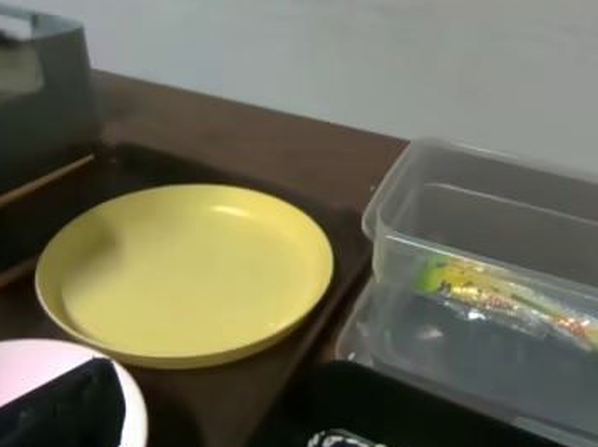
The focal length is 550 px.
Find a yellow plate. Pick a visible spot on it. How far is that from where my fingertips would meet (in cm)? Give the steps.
Where the fingertips would meet: at (377, 406), depth ≈ 9.5 cm
Yellow plate: at (185, 273), depth ≈ 37.1 cm
Ahead = object depth - fingertip depth = 37.1 - 9.5 = 27.6 cm
Right of the fingertips ≈ -13.2 cm
Down from the fingertips ≈ 1.1 cm
Distance = √(ahead² + right² + down²) = √(27.6² + (-13.2)² + 1.1²) = 30.6 cm
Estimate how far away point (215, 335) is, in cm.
32.5
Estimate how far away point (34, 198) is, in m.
0.430
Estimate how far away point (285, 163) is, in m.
0.547
